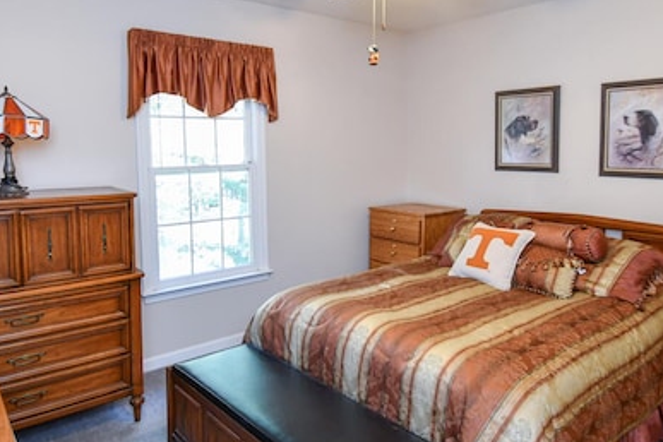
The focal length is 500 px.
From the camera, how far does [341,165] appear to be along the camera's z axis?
14.0 feet

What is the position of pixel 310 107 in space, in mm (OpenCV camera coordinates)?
(-162, -936, 4018)

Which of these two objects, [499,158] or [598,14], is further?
[499,158]

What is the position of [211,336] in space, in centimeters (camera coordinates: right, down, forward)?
(-86, 82, 381)

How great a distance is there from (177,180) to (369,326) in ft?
6.18

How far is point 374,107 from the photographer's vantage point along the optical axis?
174 inches

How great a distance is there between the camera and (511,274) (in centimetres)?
292

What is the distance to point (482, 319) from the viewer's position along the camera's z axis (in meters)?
2.40

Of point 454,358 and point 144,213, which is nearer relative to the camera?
point 454,358

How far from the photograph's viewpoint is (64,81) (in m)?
2.98

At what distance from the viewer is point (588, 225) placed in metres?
3.42

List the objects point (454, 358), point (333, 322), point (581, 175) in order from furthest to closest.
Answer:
point (581, 175) > point (333, 322) > point (454, 358)

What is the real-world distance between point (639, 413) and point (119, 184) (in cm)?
310

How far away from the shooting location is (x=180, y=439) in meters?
2.64

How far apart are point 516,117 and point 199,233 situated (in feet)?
8.41

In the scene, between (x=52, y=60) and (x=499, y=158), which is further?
(x=499, y=158)

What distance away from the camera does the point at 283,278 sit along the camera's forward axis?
409 cm

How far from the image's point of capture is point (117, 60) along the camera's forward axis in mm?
3132

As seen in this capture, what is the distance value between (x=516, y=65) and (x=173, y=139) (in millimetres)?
2640

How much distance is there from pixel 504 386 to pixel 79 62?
289 centimetres

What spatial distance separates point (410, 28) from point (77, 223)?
10.4ft

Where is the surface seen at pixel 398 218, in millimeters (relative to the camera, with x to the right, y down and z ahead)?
(567, -34, 4208)

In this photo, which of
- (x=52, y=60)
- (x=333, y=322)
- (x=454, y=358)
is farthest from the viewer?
(x=52, y=60)
